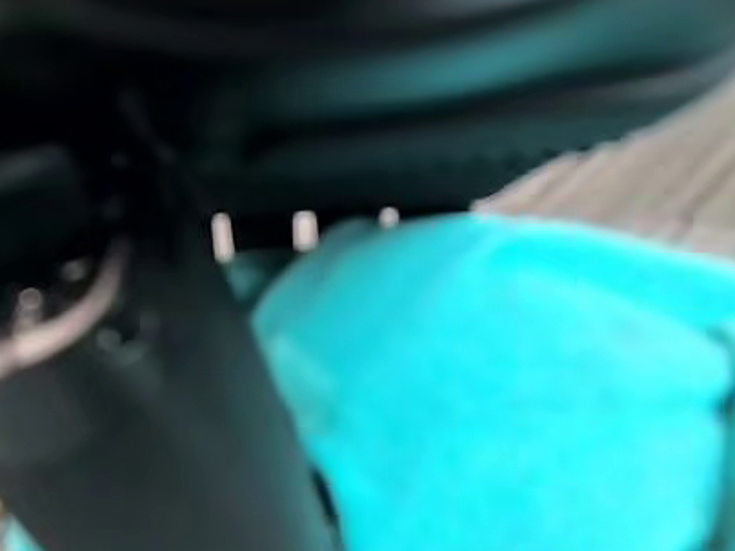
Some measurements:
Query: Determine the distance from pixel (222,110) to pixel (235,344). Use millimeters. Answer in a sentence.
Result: It's about 26 mm.
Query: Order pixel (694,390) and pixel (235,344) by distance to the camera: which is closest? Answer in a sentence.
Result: It's pixel (235,344).
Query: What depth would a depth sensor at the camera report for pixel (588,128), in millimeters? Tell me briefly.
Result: 65 mm or so.
